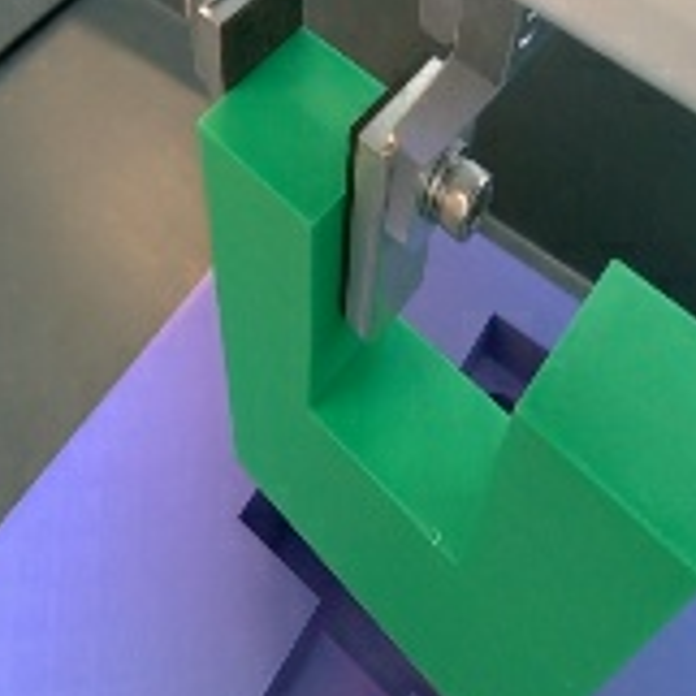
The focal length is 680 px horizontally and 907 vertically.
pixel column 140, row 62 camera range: 16.0 inches.
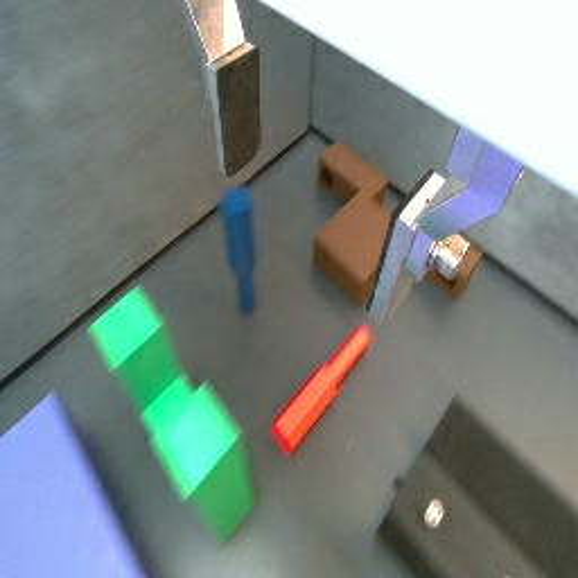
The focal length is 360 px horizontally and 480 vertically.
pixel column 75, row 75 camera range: 12.2 inches.
